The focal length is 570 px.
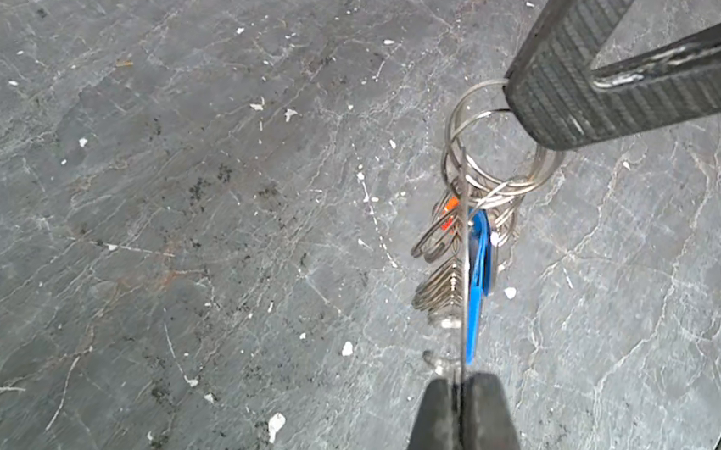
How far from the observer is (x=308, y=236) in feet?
1.316

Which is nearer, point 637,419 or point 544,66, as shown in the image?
point 544,66

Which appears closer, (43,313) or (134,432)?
(134,432)

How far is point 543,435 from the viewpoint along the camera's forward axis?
35.8 centimetres

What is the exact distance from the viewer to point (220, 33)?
18.59 inches

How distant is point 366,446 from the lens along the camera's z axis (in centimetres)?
35.0

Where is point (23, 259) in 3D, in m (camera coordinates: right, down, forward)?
(-0.188, 0.012, 0.382)

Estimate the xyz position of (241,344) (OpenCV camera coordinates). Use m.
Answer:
(-0.064, 0.060, 0.369)

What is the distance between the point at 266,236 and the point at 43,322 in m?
0.122

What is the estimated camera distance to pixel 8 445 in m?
0.342

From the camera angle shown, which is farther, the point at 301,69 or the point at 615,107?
the point at 301,69

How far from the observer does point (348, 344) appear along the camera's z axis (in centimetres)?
37.3

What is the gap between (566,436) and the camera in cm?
35.7

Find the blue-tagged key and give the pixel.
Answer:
[476, 279]

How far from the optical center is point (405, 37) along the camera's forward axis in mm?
490

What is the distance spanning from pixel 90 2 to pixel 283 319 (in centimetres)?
29.2

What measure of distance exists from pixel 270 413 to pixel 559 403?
171 millimetres

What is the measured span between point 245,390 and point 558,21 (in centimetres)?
30.6
